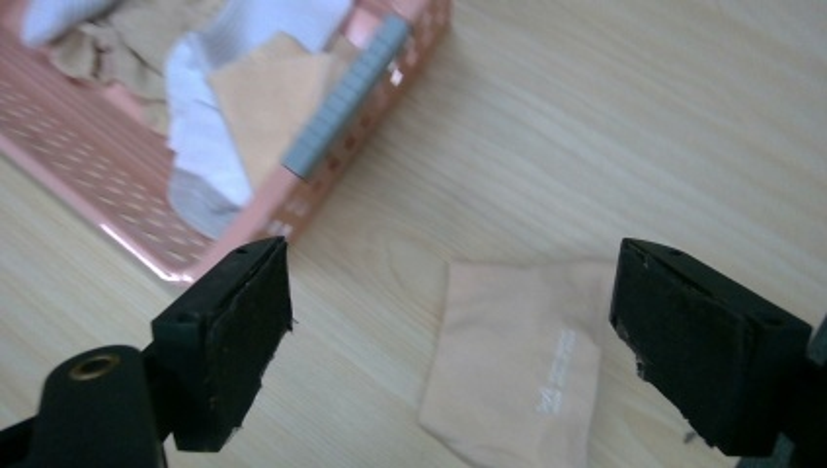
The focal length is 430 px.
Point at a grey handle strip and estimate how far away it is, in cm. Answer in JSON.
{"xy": [348, 96], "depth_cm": 17.2}
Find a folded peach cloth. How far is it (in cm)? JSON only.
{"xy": [517, 359], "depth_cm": 23.1}
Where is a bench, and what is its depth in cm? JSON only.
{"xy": [634, 117], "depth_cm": 24.4}
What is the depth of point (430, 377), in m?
0.234
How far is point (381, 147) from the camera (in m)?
0.256
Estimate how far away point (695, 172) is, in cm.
23.7
